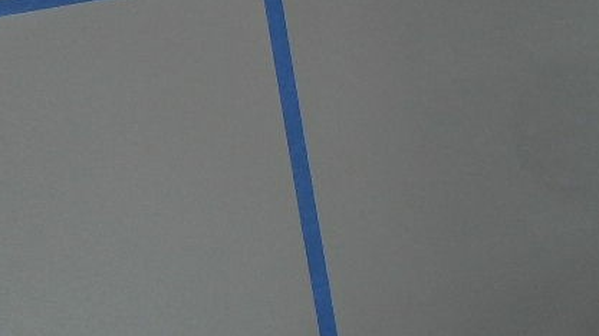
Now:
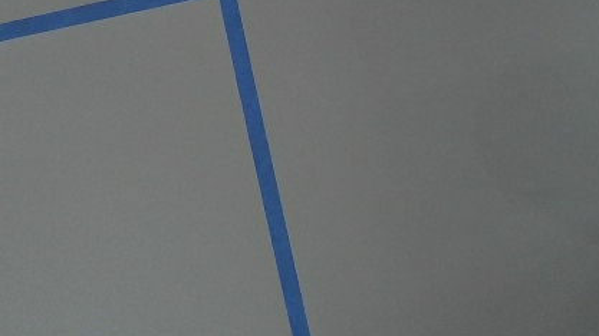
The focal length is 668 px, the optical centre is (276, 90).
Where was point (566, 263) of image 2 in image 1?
[596, 261]
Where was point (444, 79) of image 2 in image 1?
[484, 70]
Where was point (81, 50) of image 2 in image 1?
[119, 23]
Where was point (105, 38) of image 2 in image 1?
[144, 11]
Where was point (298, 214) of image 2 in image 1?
[328, 198]
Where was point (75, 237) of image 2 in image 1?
[105, 209]
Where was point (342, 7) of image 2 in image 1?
out of view
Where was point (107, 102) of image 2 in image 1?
[142, 76]
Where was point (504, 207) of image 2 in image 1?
[537, 201]
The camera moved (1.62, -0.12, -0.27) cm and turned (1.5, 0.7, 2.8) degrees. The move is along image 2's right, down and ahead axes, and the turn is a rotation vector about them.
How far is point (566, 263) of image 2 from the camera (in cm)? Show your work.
Same point in image 1: (596, 261)
Lens distortion: small
Without the rotation = (596, 261) rotated by (-1.5, -0.7, -2.8) degrees = (597, 263)
Parallax in x = 597 - 566 = 31 px
Pixels from centre = 597 - 276 = 321 px
Depth = (focal length * move right - pixels from centre * move ahead) / parallax = (668 * 1.62 - 321 * (-0.27)) / 31 = (1082.16 - (-86.67)) / 31 = 1168.83 / 31 = 37.7 cm
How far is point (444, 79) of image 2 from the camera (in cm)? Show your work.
Same point in image 1: (484, 70)
Lens distortion: small
Without the rotation = (484, 70) rotated by (-1.5, -0.7, -2.8) degrees = (474, 78)
Parallax in x = 474 - 444 = 30 px
Pixels from centre = 474 - 276 = 198 px
Depth = (focal length * move right - pixels from centre * move ahead) / parallax = (668 * 1.62 - 198 * (-0.27)) / 30 = (1082.16 - (-53.46)) / 30 = 1135.62 / 30 = 37.9 cm
